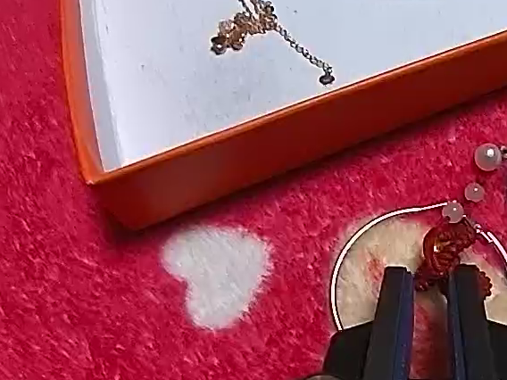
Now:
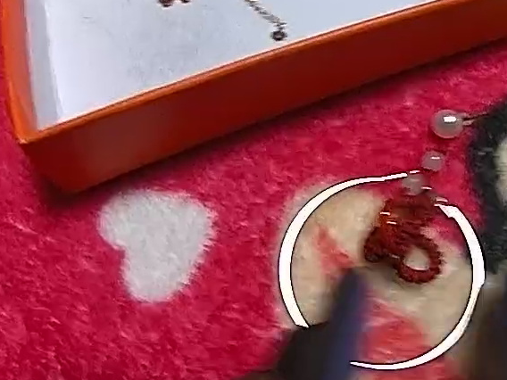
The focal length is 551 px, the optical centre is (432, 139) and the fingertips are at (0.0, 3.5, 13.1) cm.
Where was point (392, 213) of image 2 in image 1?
[437, 241]
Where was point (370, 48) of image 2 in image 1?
[414, 89]
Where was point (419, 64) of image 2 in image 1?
[461, 102]
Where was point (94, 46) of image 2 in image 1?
[150, 93]
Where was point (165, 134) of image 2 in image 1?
[224, 174]
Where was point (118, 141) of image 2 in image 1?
[180, 181]
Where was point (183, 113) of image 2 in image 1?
[241, 155]
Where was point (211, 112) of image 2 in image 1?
[267, 153]
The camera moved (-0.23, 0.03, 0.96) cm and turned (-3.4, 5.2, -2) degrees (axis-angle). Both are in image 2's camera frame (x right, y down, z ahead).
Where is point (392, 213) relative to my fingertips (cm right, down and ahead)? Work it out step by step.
Match in image 1: (437, 241)
Lens distortion: small
With the camera's turn undone = (437, 241) rotated by (3.4, -5.2, 2) degrees = (384, 207)
Disparity in x = 384 − 392 = -8 px, too small to triangulate
Estimated depth ≈ 13.4 cm
Right of the camera = (x − centre x) × depth ÷ focal length = (392 − 432) × 13.4 ÷ 551 = -1.0 cm
Down from the camera = (y − centre y) × depth ÷ focal length = (213 − 139) × 13.4 ÷ 551 = 1.8 cm
From the fingertips = (right, down, depth) − fingertips = (-1.0, 1.8, 13.4) − (0.0, 3.5, 13.1) = (-1.0, -1.7, 0.3) cm
Would the fingertips close on that exact spot? maybe
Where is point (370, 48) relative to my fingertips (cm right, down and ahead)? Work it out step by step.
Match in image 1: (414, 89)
Lens distortion: small
With the camera's turn undone = (414, 89) rotated by (3.4, -5.2, 2) degrees = (366, 54)
Disparity in y = 54 − 48 = 6 px, too small to triangulate
Estimated depth ≈ 13.6 cm
Right of the camera = (x − centre x) × depth ÷ focal length = (370 − 432) × 13.6 ÷ 551 = -1.5 cm
Down from the camera = (y − centre y) × depth ÷ focal length = (48 − 139) × 13.6 ÷ 551 = -2.2 cm
From the fingertips = (right, down, depth) − fingertips = (-1.5, -2.2, 13.6) − (0.0, 3.5, 13.1) = (-1.5, -5.7, 0.5) cm
Would the fingertips close on that exact spot? no
